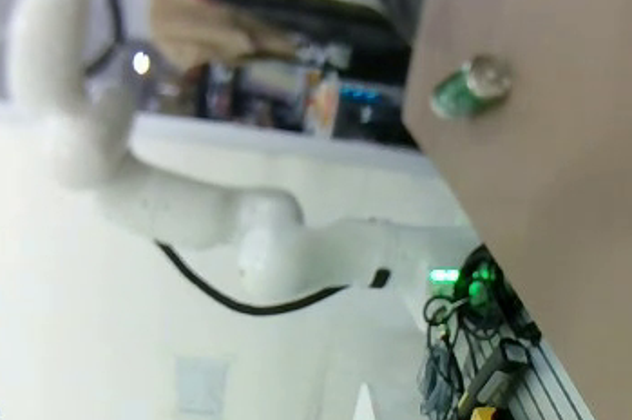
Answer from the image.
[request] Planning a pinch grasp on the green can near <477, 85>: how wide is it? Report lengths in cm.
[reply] 5.6 centimetres.
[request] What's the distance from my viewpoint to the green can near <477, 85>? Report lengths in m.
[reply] 0.695 metres.
